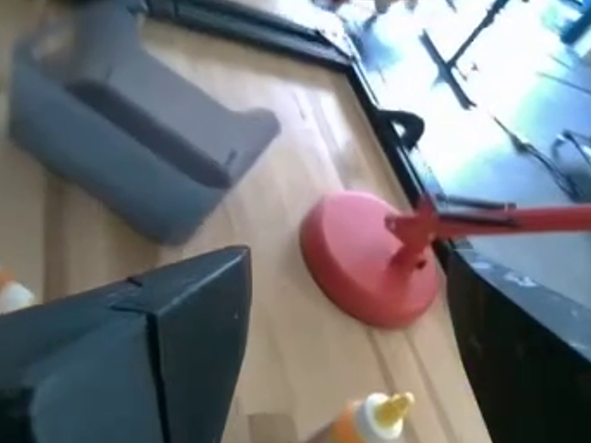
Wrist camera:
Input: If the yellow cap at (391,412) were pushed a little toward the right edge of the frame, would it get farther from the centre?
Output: Yes.
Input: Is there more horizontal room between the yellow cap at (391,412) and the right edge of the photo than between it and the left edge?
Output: No.
